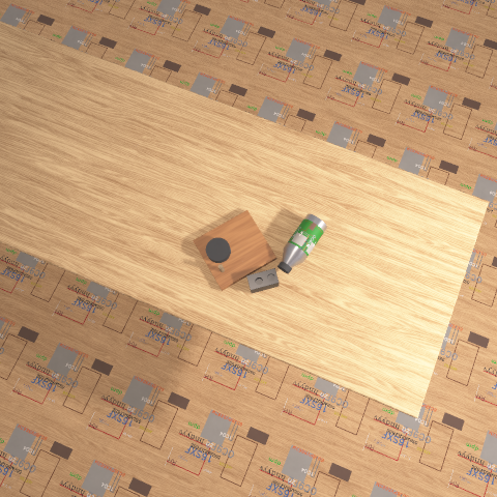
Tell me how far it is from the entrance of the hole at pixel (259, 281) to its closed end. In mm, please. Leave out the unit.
14
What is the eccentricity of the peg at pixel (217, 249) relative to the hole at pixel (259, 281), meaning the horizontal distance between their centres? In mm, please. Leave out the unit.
117
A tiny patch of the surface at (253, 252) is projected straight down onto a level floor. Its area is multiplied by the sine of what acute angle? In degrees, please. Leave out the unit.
90
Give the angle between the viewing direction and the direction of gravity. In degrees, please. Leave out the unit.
16
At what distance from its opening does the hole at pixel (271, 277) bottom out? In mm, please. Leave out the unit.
7
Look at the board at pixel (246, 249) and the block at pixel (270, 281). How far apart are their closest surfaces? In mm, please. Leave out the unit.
7
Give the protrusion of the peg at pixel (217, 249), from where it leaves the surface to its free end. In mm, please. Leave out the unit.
20
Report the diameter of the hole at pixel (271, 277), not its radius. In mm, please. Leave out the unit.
17
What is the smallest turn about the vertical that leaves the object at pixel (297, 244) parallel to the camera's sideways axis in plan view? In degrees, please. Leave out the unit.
55
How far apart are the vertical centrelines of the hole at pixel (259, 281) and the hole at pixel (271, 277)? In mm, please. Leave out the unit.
27
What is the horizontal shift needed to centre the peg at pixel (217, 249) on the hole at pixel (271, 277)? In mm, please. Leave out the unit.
135
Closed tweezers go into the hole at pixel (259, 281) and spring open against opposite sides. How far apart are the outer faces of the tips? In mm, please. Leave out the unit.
17
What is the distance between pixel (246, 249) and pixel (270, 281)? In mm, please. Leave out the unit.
96
